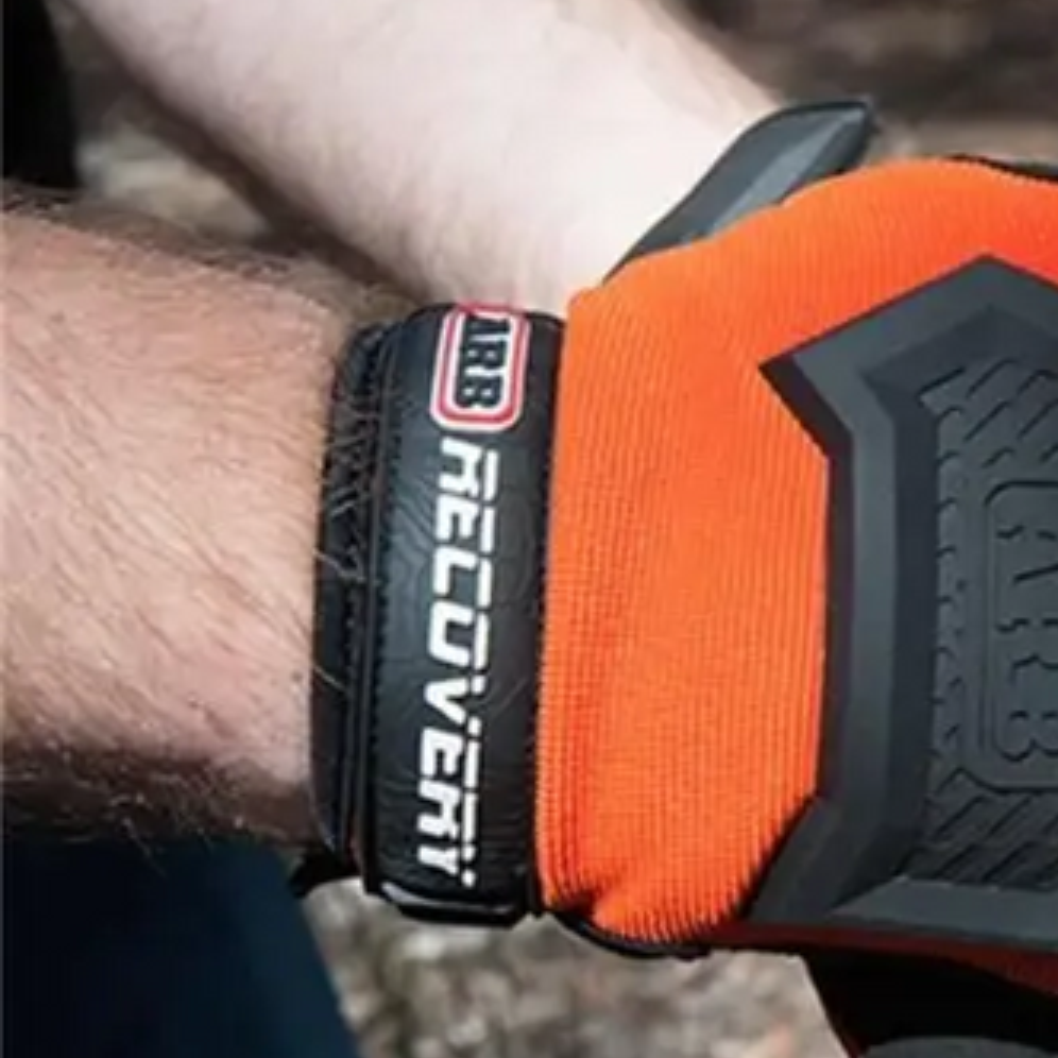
The picture puts the glove cuff near (438, 607) at a depth of 0.601 m.
Looking through the camera, the orange glove near (900, 581) is about 0.599 m away.
The scene depth at the spot at (645, 556) is 0.603 m.
Of the two, the spot at (116, 909) and the spot at (999, 234), the one nearest the camera is the spot at (999, 234).
The distance from the camera to the spot at (842, 208) is 0.628 m.
The segment joining the spot at (116, 909) and the glove cuff near (438, 607) has a length of 0.194 m.
